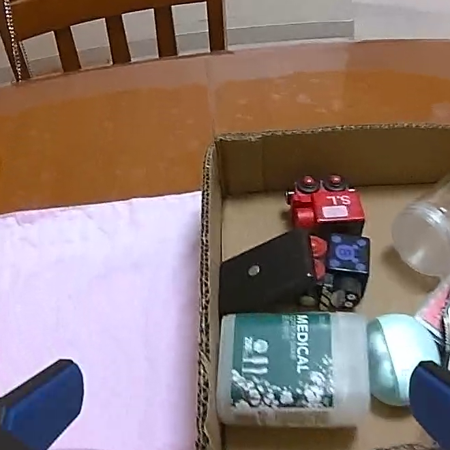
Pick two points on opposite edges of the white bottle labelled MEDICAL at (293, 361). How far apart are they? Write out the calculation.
Physical span ≈ 6.4 cm
Endpoints: (293, 313), (293, 427)
Apparent span = 427 - 313 = 114 px
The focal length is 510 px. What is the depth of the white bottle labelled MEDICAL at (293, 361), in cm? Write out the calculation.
Distance = focal length · physical span / apparent span = 510 · 6.4 / 114 = 28.6 cm
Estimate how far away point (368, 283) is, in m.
0.35
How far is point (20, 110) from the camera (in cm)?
54.2
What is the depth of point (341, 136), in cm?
37.7
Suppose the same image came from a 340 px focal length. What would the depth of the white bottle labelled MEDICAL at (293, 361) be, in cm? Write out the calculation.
Distance = focal length · physical span / apparent span = 340 · 6.4 / 114 = 19.1 cm
